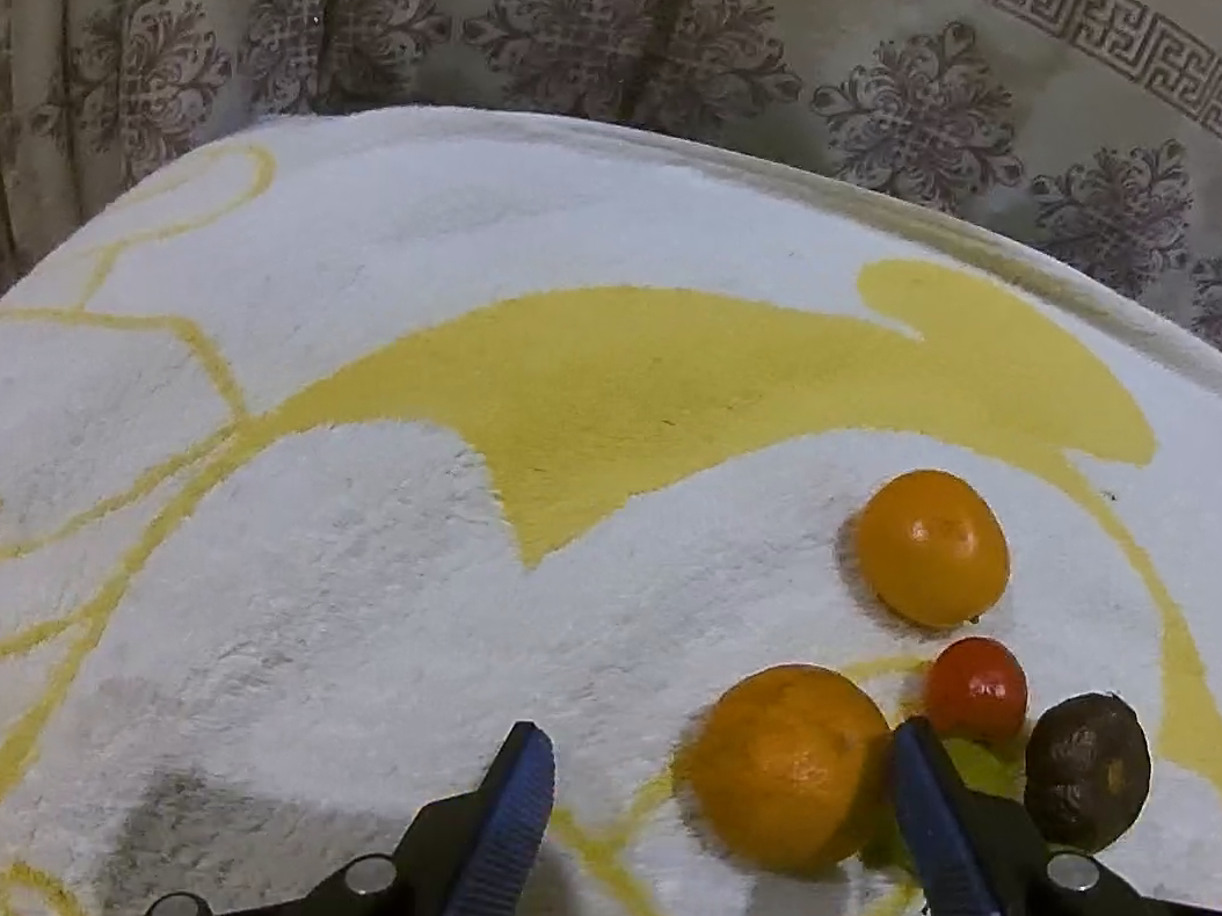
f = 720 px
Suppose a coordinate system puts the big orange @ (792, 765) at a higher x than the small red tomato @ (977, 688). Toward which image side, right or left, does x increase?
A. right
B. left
B.
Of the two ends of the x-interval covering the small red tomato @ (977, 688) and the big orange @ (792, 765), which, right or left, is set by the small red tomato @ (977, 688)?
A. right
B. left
A.
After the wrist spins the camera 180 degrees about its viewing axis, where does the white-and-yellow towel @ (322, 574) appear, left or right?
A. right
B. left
A.
